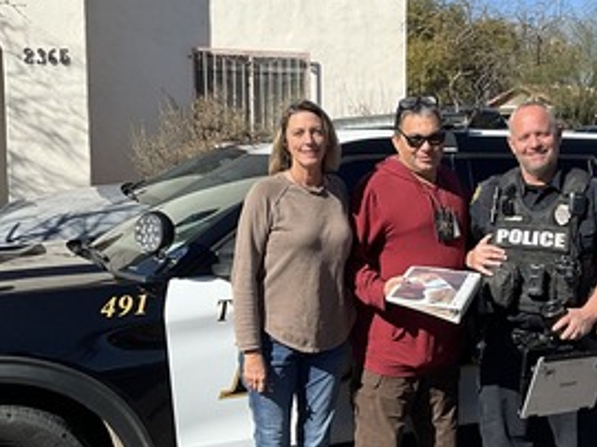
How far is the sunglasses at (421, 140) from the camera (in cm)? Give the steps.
Opposite edges: (402, 137), (446, 134)
Physical size ≈ 15.6 cm
Size in pixels = √((446 − 402)² + (137 − 134)²) = 44 px
Focal length ≈ 1030 px
Depth = focal length × physical size ÷ size in pixels = 1030 × 15.6 ÷ 44 = 365.2 cm
